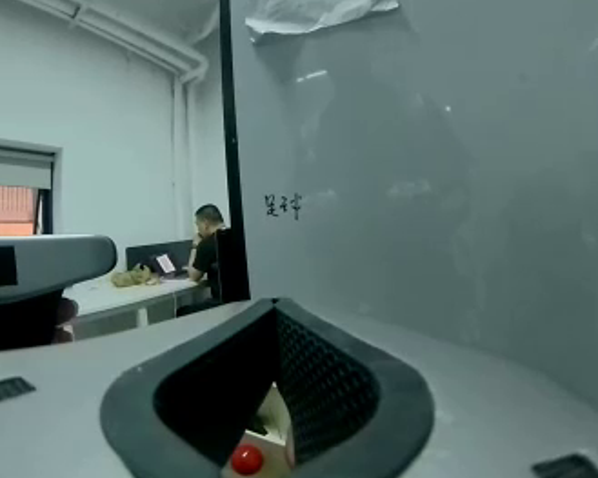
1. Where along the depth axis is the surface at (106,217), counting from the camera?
1955 millimetres
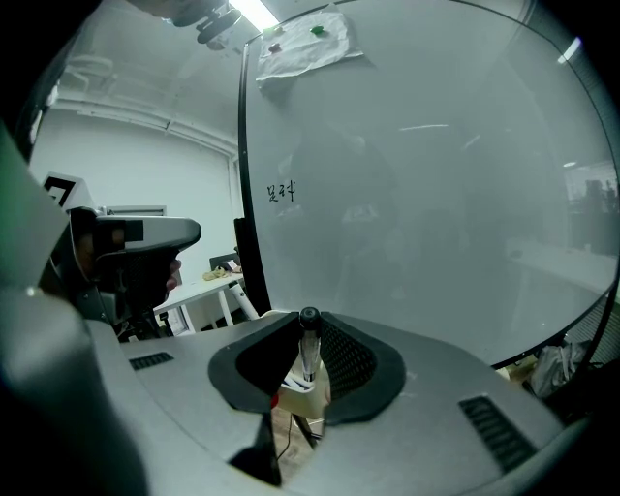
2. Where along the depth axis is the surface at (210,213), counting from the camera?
2046 millimetres
